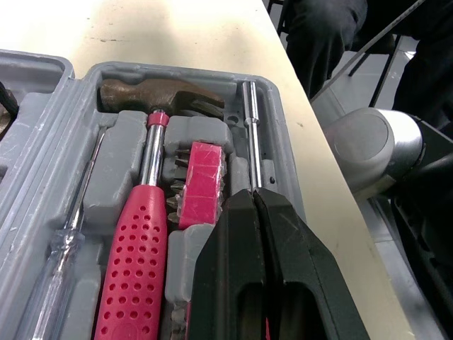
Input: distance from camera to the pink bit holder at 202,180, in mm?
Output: 133 millimetres
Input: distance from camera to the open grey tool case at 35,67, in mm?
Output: 164 millimetres
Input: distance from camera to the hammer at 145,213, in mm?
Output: 118 millimetres
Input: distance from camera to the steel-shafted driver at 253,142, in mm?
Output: 153 millimetres
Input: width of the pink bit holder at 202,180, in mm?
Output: 18 millimetres
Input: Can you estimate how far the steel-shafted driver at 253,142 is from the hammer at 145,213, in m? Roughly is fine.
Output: 0.07 metres
